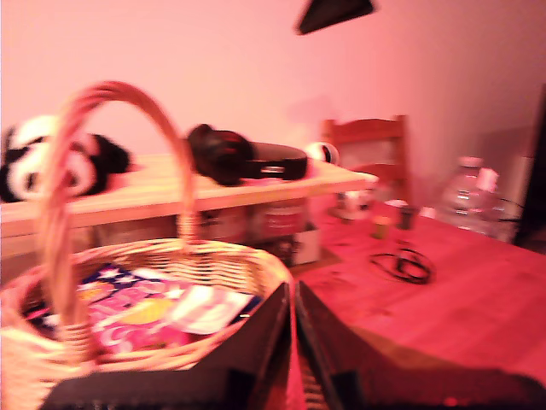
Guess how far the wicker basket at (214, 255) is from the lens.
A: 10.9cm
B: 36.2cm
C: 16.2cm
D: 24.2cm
B
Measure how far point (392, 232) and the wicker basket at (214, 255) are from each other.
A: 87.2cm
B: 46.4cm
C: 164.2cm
B
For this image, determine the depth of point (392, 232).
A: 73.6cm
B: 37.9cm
A
